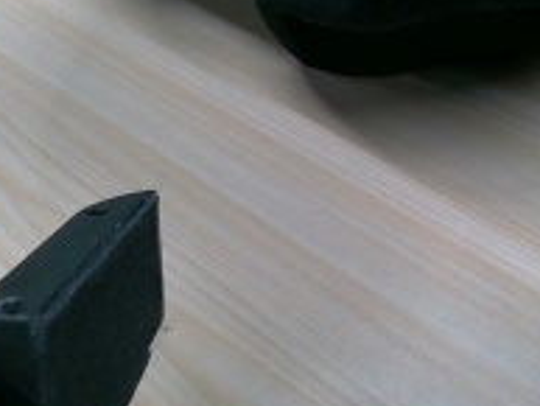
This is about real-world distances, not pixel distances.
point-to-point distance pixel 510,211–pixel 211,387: 0.096 meters.
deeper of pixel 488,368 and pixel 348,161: Pixel 348,161.
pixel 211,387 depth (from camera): 0.142 meters.
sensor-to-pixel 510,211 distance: 0.171 meters.
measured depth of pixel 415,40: 0.205 meters.
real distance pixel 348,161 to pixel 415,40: 0.053 meters.
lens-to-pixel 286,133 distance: 0.198 meters.
